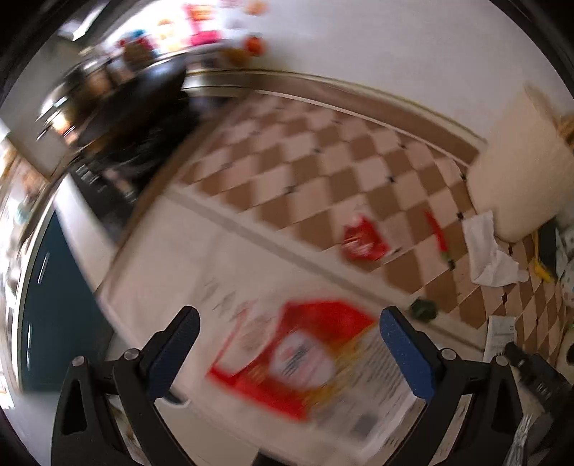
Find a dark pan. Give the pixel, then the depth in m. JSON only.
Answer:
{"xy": [136, 104], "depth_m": 0.260}

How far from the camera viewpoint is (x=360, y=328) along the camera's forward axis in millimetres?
222

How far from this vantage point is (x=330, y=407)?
0.193 meters

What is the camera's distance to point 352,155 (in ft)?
1.061

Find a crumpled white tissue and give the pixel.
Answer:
[488, 251]

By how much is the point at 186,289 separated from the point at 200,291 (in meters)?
0.023

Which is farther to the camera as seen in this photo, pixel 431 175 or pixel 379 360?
pixel 431 175

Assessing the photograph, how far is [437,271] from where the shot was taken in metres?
0.240

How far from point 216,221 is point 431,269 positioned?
30.9cm

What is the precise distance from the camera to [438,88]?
235 millimetres

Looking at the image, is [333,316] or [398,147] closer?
[333,316]

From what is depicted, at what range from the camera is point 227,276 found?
0.276 m

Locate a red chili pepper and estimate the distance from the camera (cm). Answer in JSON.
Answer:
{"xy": [438, 233], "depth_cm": 25.7}

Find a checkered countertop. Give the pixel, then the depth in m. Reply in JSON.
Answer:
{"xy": [323, 172], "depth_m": 0.317}

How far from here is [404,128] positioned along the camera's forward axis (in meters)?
0.329

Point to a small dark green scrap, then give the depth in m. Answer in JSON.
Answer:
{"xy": [423, 309], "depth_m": 0.211}

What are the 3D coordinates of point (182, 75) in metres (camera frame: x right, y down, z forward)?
(-0.184, -0.297, 0.271)

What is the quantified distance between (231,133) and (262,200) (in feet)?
0.583

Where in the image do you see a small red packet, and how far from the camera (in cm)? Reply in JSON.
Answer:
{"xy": [362, 238], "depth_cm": 26.4}

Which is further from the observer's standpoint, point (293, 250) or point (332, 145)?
point (332, 145)

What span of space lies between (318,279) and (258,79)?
46.3 cm

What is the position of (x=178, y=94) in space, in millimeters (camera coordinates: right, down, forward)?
(-200, -273, 302)

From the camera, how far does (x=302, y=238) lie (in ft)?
0.927
